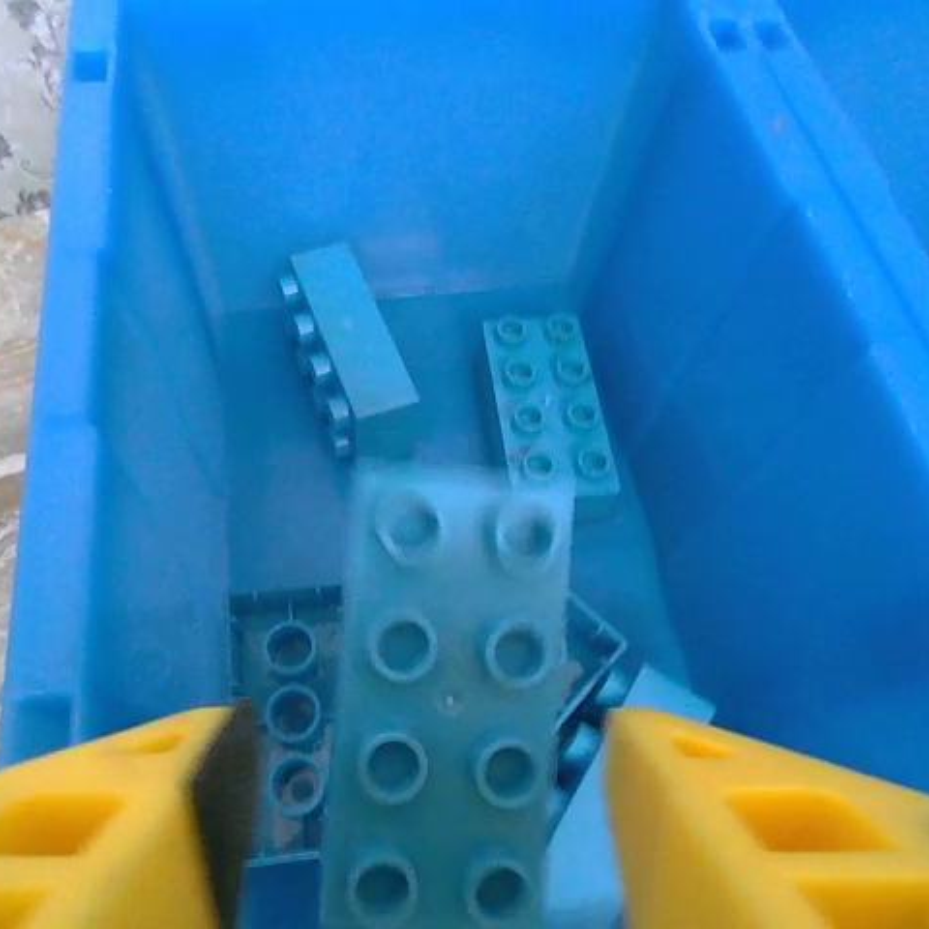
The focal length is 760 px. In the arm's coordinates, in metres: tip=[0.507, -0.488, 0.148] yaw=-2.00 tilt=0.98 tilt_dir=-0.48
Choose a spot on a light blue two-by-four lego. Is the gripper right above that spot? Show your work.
Light blue two-by-four lego: pixel (449, 719)
Where the gripper would land: (424, 755)
Offset right in the image ≈ 0.003 m
Offset up in the image ≈ 0.003 m
Image right, in the arm's axes = (cos(yaw), sin(yaw)) = (cos(-2.00), sin(-2.00)) = (-0.416, -0.909)
Image up, in the arm's axes = (-sin(yaw), cos(yaw)) = (0.909, -0.416)
Move = offset right * image right + offset up * image up = 0.003 * (-0.416, -0.909) + 0.003 * (0.909, -0.416) = (0.001, -0.004) m
Target = tip + move = (0.507, -0.488) + (0.001, -0.004) = (0.508, -0.492) m
Distance to move = sqrt(0.001^2 + (-0.004)^2) = 0.004 m
Lined up (within 0.02 m)? 0.004 < 0.02, so yes
